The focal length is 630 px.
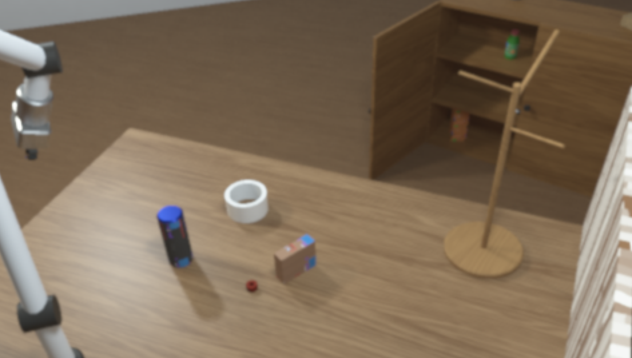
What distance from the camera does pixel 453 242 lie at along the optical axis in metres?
1.31

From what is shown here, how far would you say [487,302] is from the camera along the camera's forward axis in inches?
47.13

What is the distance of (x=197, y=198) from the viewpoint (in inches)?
57.82

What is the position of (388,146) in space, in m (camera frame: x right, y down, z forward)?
(0.320, -0.141, 2.828)

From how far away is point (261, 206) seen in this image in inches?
54.60

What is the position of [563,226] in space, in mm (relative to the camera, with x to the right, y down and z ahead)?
(526, 104, 1357)

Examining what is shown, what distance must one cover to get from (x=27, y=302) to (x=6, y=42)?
1.299ft

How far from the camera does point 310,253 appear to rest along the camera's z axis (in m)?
1.25

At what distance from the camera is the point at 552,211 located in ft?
8.73

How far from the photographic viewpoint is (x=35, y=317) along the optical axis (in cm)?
96.3

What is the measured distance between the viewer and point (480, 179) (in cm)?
284.4

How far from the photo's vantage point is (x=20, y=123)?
1.08 metres

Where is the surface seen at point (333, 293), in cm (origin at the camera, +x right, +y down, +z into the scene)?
(3.4, 22.7, 122.5)

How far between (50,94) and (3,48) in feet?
0.61
